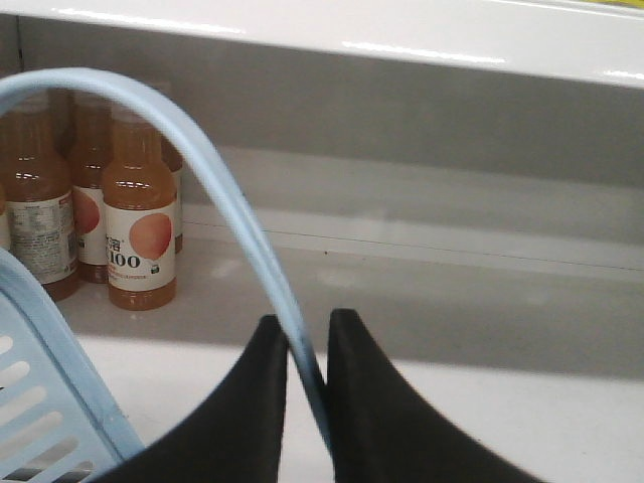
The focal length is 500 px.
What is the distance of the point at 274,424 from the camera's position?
7.4cm

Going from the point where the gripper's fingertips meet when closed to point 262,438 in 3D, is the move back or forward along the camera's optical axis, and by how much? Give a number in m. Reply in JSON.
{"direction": "back", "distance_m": 0.054}

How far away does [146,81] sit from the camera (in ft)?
1.771

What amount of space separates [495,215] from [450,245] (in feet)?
0.213

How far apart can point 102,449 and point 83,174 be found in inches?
11.70

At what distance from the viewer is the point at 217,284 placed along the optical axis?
52.8cm

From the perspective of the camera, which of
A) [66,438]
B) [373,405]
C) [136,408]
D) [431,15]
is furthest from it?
[136,408]

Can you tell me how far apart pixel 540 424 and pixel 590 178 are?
32.8cm

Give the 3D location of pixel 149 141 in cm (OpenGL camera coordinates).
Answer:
(-13.9, 6.9, -43.1)

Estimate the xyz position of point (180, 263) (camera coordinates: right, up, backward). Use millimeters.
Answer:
(-144, -48, -555)

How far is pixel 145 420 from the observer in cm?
36.4

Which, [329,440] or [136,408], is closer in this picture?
[329,440]

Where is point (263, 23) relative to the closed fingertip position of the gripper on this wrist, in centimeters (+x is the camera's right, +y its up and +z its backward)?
(-1.9, 11.2, -8.6)

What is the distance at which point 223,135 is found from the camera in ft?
1.904

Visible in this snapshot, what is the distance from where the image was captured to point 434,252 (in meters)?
0.625

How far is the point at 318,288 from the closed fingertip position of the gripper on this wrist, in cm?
42.9

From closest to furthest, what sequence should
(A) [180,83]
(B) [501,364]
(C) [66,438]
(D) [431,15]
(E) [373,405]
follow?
(E) [373,405] → (D) [431,15] → (C) [66,438] → (B) [501,364] → (A) [180,83]

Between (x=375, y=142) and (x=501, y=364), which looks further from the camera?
(x=375, y=142)

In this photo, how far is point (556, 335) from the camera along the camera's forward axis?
51.4cm

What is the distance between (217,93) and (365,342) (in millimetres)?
508

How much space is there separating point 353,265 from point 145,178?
274 millimetres

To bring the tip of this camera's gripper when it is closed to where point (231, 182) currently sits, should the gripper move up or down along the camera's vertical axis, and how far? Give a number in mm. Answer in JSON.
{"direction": "up", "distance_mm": 38}

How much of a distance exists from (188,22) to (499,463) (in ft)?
0.656

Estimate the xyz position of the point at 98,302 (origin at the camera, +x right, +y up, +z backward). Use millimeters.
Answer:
(-204, -79, -480)

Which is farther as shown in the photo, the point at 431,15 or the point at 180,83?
the point at 180,83

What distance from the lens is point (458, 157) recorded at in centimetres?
58.5

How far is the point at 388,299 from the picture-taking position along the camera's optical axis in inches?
21.30
